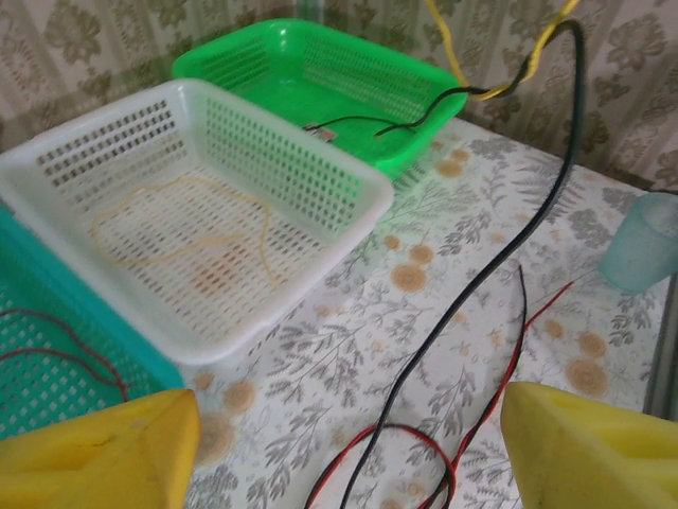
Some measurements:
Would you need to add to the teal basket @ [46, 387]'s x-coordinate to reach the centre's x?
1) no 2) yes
2) yes
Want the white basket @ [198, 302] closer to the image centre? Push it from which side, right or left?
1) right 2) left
2) left
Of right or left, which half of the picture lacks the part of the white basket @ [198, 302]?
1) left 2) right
2) right
